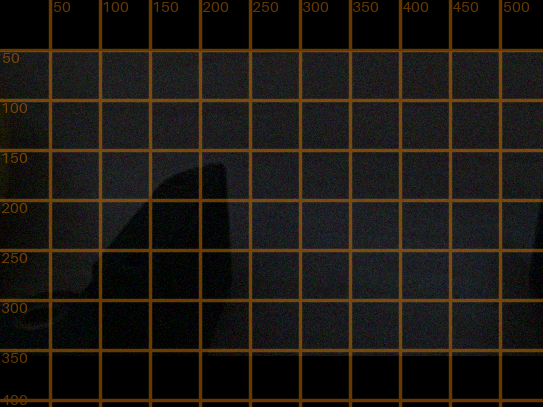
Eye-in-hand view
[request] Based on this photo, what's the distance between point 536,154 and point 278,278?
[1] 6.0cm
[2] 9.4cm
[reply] 1
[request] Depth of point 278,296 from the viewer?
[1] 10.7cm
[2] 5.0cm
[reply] 1
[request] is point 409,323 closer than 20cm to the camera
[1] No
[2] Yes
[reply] 2
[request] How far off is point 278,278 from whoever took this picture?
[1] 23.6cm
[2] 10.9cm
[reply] 2
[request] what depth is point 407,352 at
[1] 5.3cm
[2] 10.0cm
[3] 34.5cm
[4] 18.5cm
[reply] 2
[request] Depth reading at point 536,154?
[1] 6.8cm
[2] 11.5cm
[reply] 2
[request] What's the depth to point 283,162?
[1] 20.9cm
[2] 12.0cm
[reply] 2
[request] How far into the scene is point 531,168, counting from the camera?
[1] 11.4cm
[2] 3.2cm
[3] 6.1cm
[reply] 1
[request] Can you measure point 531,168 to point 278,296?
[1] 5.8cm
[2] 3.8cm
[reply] 1
